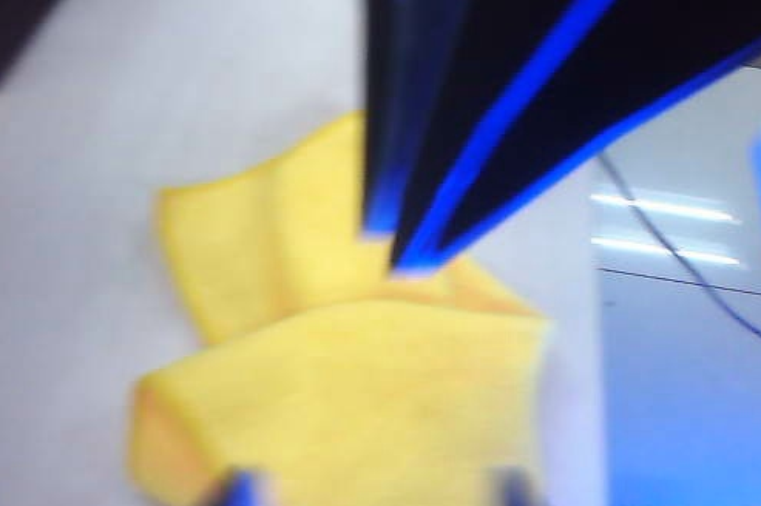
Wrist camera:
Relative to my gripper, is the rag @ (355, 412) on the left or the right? left
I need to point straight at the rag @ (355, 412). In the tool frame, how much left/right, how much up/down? left by 2.5 cm / down by 11.7 cm
